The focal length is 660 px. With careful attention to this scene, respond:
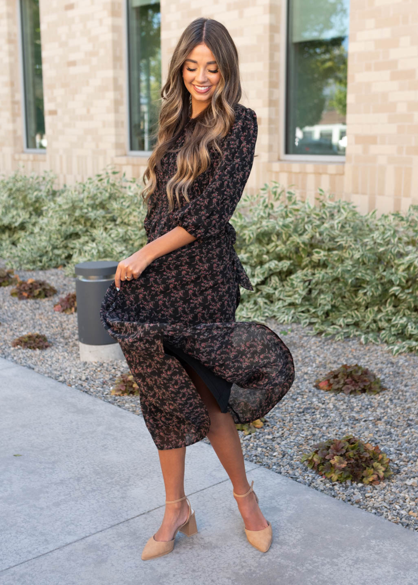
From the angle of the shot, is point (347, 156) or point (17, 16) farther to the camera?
point (17, 16)

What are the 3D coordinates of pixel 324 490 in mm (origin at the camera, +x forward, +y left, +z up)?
(2998, -522, -898)

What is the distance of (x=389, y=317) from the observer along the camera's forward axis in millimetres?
5234

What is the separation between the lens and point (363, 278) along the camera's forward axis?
5.24 meters

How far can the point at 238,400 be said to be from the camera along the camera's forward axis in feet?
8.34

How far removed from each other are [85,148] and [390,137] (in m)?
5.22

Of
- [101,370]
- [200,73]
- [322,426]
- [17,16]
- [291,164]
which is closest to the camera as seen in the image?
[200,73]

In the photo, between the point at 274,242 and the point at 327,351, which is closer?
the point at 327,351

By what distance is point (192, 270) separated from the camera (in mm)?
2340

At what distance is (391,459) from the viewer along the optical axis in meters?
3.26

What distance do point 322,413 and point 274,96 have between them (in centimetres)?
437

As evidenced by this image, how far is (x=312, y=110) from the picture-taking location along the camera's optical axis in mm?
7199

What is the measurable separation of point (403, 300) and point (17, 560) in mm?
3736

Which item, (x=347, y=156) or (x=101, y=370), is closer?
(x=101, y=370)

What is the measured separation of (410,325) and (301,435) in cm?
184

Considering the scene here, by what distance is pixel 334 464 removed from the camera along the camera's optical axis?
3094 millimetres

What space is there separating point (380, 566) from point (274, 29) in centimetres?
595

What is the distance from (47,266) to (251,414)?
20.9ft

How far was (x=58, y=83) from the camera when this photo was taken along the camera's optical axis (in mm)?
10094

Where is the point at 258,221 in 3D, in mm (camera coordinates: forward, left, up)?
(6145, -463, 662)

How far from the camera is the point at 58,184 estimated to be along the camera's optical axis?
34.1 feet

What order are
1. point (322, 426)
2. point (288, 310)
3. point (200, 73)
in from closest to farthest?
point (200, 73) → point (322, 426) → point (288, 310)

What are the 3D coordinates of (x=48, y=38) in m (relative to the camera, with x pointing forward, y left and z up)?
(10.07, 2.44, 3.87)
